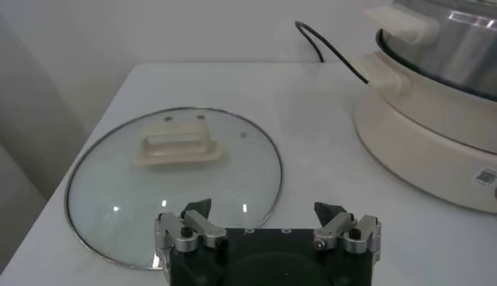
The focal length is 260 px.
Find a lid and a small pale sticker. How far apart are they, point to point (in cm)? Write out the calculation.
Lid: pixel (185, 155), depth ~ 32.9 cm
Small pale sticker: pixel (484, 179), depth ~ 28.7 cm
Offset across the image ~ 35.1 cm
Depth offset = 32.9 - 28.7 = 4.2 cm
Distance = sqrt(offset across the image**2 + depth offset**2) = sqrt(35.1**2 + 4.2**2) = 35.4 cm
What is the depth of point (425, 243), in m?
0.289
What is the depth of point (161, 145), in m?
0.330
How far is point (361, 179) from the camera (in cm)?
35.9
